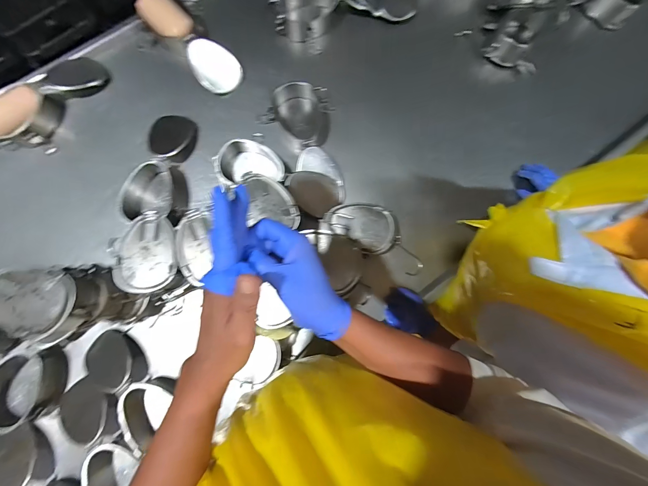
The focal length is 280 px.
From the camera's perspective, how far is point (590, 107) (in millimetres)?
746

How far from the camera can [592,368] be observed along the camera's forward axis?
1.074 feet

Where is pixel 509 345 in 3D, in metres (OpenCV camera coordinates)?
(0.279, 0.154, 0.428)

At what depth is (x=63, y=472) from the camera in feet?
2.121

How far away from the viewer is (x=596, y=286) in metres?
0.342

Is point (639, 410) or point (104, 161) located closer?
point (639, 410)

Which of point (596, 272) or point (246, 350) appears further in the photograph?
point (596, 272)

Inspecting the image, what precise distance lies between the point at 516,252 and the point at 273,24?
0.882 m

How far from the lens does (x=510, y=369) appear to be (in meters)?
0.424

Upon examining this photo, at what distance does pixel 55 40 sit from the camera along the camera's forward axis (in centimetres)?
118.2

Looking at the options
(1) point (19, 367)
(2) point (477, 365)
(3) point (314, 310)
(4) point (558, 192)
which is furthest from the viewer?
(1) point (19, 367)

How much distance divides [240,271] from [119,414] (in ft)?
1.957

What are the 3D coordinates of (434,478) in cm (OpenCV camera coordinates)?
(7.5, 16.1, 19.5)

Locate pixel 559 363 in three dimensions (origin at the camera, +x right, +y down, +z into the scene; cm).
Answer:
(29.8, 15.3, 36.0)

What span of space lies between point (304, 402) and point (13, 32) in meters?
1.658

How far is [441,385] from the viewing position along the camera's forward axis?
334mm

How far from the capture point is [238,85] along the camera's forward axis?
796 mm

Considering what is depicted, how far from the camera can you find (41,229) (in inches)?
31.15

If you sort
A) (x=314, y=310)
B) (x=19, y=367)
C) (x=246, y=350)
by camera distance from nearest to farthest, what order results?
1. (x=246, y=350)
2. (x=314, y=310)
3. (x=19, y=367)

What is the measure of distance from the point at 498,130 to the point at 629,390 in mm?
793

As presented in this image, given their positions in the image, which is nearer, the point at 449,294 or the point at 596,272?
the point at 596,272

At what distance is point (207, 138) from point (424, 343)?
73.9cm

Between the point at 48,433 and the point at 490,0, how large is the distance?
1.624 metres
